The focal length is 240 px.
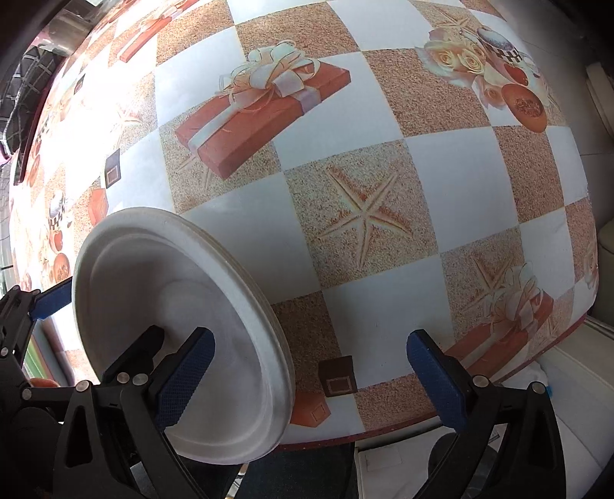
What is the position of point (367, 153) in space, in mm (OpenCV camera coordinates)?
(28, -52, 103)

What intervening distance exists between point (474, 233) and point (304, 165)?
0.10m

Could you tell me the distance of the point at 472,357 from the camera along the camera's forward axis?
0.11 m

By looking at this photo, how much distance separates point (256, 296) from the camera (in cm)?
7.1

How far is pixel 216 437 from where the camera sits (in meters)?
0.09

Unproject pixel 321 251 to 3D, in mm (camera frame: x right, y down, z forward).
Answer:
(6, -5, 112)

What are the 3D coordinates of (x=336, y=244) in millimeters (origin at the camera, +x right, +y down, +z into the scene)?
(13, -8, 111)

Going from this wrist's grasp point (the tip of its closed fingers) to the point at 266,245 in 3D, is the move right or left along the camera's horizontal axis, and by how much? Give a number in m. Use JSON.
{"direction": "left", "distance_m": 0.022}

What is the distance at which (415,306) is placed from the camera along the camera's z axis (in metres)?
0.11

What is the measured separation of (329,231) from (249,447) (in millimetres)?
109

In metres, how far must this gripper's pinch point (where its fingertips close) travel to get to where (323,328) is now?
0.01

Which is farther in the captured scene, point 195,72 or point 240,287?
point 195,72

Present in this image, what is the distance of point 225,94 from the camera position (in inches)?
4.01

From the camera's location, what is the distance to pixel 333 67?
9.6cm

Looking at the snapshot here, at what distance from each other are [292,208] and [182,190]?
0.208 ft

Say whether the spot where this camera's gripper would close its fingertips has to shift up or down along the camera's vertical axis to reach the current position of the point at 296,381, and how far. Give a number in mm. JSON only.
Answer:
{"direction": "down", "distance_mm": 31}

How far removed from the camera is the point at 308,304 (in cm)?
11.6

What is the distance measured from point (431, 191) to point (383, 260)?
4.3 cm

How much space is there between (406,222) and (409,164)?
0.098ft

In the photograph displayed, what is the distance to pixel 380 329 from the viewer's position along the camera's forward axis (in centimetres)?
11.5

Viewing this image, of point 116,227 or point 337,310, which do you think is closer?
point 116,227

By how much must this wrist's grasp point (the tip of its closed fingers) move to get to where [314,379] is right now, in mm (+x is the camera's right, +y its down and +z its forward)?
(2, 29, -8)

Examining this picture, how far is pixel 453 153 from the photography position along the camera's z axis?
0.324 feet

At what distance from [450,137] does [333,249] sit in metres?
0.09

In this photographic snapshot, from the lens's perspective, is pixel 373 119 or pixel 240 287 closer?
pixel 240 287
